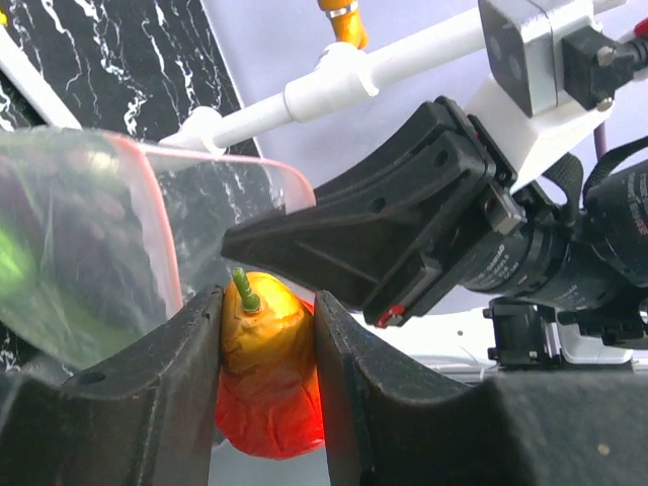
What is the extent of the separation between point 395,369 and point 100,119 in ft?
1.694

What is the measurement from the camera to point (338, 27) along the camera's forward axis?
1.273 feet

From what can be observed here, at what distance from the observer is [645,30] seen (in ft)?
0.497

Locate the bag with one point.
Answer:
(56, 233)

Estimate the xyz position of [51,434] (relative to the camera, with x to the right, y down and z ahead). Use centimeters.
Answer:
(-2.6, 1.8, 3.9)

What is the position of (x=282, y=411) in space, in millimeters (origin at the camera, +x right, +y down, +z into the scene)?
(-13, 50, 129)

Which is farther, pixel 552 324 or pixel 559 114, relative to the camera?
pixel 552 324

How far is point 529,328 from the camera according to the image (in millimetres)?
495

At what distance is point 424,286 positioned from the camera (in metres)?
0.211

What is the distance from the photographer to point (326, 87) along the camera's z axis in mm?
324

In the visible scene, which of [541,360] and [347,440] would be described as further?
[541,360]

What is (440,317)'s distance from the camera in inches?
20.67

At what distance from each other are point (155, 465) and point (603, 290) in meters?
0.250

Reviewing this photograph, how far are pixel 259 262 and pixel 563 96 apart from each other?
0.478 ft

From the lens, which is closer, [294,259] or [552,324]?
[294,259]

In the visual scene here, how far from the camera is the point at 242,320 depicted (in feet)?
0.412

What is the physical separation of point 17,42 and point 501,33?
0.470 metres

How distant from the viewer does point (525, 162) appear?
7.26 inches
